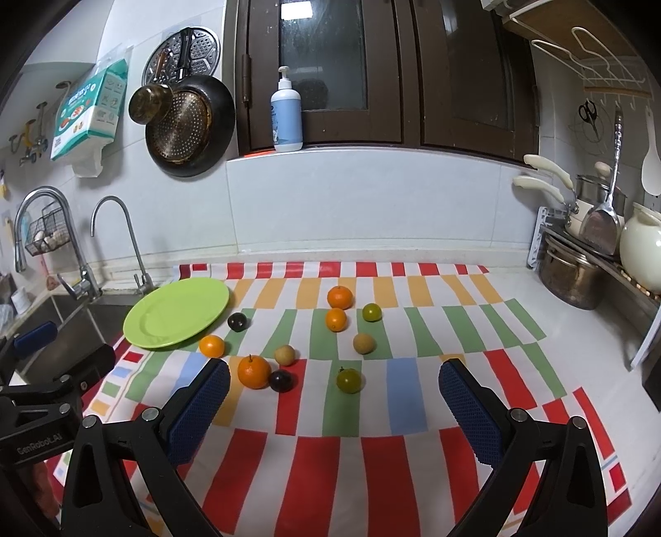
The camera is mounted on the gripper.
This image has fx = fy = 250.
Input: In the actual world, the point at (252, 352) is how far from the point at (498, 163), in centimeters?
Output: Best guess: 61.2 centimeters.
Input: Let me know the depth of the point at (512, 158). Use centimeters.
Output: Roughly 47.7 centimeters from the viewpoint.
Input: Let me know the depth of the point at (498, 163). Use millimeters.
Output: That's 435 millimeters.
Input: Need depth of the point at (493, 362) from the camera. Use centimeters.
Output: I'd say 28.6 centimeters.
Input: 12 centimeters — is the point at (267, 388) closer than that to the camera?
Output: No.
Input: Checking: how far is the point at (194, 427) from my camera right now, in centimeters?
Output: It's 7.0 centimeters away.
